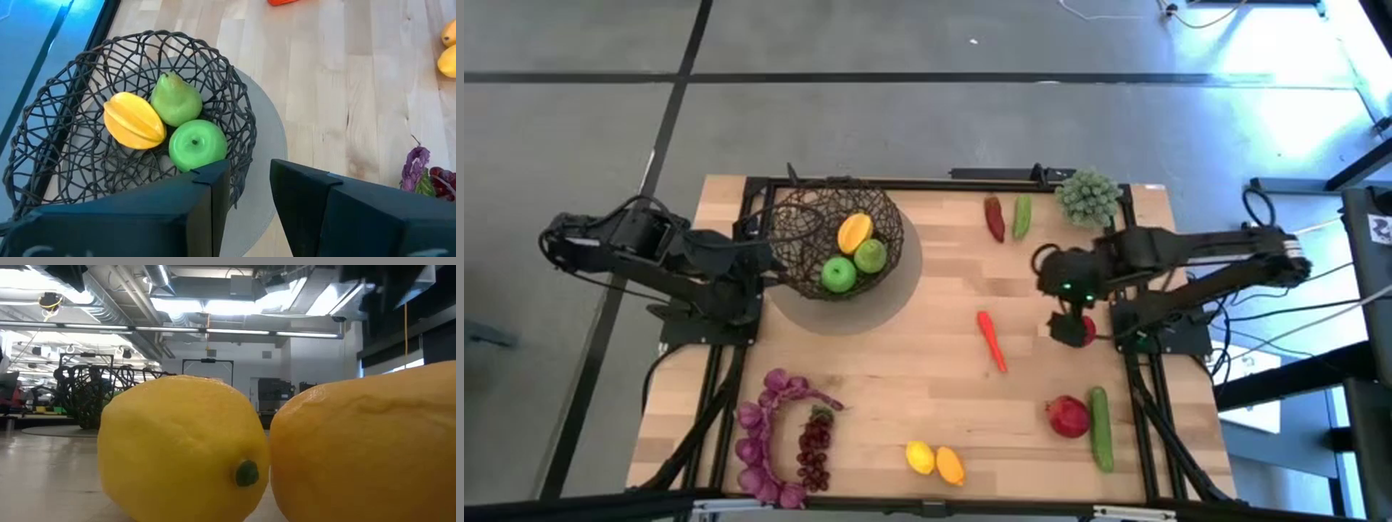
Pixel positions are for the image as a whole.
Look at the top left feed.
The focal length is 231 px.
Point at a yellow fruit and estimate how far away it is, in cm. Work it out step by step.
Pixel: (134, 121)
Edges: (113, 96), (152, 147)
Span in pixels = sqrt((152 - 113)^2 + (147 - 96)^2) = 64 px
True span ≈ 9.6 cm
Distance from the camera = focal length * true span / span in pixels = 231 * 9.6 / 64 = 34.6 cm
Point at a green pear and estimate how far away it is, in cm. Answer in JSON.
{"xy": [176, 98], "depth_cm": 33.2}
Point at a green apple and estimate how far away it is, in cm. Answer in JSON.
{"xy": [197, 143], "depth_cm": 31.3}
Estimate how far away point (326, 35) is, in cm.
44.0
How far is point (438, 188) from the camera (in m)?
0.293
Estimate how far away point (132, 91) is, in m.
0.410
